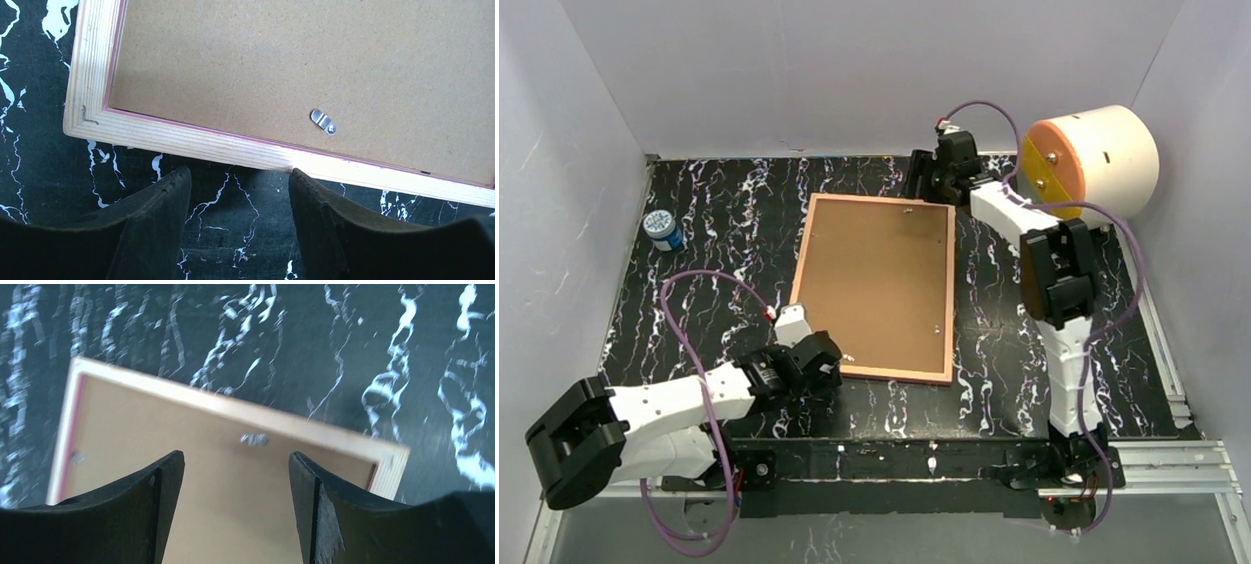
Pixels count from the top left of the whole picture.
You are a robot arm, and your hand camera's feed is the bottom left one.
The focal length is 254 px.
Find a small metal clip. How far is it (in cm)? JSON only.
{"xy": [254, 440], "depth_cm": 22.2}
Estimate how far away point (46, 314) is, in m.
0.328
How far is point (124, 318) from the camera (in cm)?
27.7
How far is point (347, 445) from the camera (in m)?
0.193
